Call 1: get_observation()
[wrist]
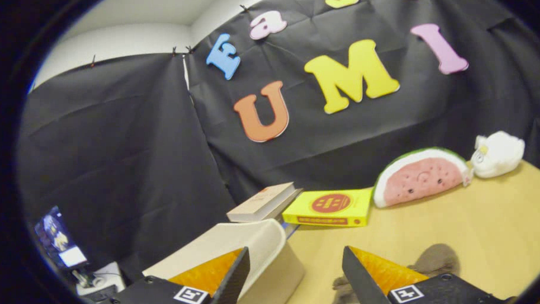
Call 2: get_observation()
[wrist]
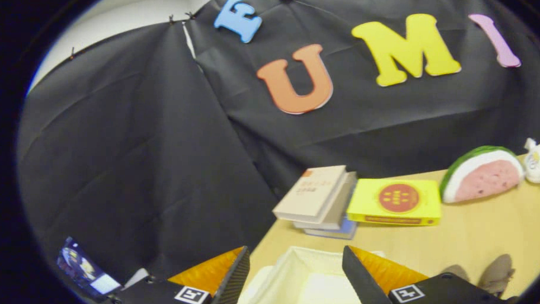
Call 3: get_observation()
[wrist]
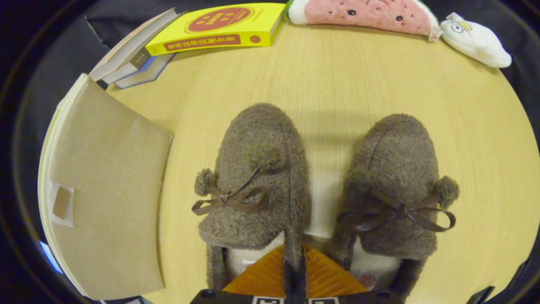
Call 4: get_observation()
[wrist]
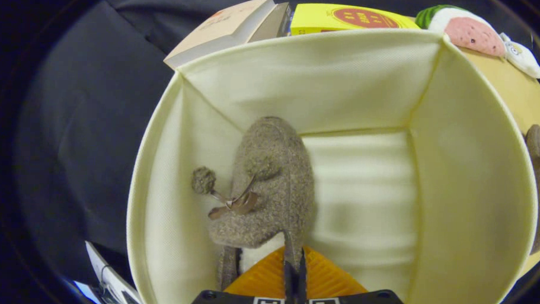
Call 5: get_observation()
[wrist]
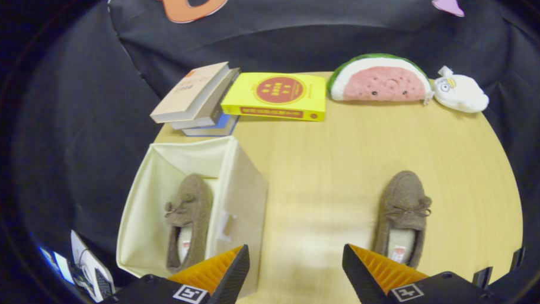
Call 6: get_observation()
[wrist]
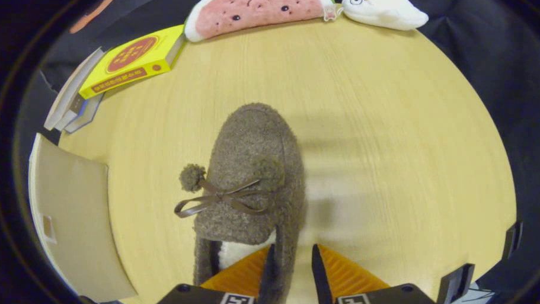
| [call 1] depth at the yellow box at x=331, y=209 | 20.3 inches. |
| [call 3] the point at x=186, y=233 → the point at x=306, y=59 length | 12.2 inches. |
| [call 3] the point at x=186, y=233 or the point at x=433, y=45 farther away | The point at x=433, y=45. |
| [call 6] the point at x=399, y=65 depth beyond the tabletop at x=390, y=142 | 2.0 inches. |
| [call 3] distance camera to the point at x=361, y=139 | 7.2 inches. |
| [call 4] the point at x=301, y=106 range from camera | 6.3 inches. |
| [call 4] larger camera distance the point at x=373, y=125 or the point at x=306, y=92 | The point at x=373, y=125. |
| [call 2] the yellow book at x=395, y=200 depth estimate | 17.1 inches. |
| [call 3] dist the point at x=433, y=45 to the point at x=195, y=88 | 18.8 inches. |
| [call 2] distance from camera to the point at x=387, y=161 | 28.2 inches. |
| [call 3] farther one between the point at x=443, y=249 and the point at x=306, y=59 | The point at x=306, y=59. |
